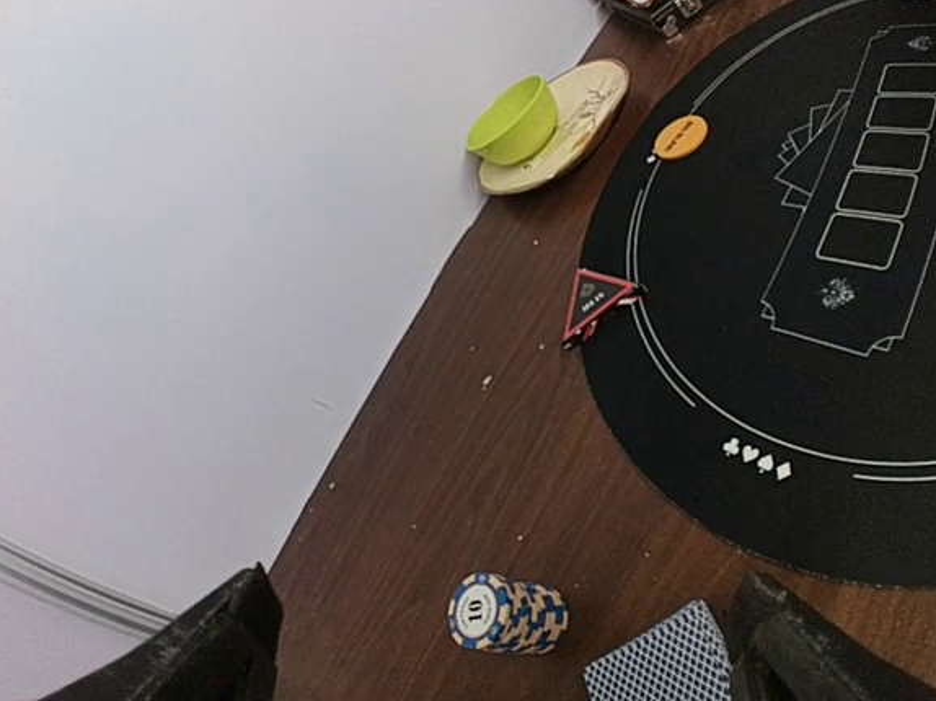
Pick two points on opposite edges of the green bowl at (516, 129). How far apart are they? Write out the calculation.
Actual size ≈ 9.7 cm
Edge pixels: (484, 158), (550, 92)
Size in the image = sqrt((550 - 484)^2 + (158 - 92)^2) = 93 px
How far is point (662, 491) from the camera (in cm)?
26.8
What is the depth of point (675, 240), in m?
0.360
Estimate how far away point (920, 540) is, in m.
0.163
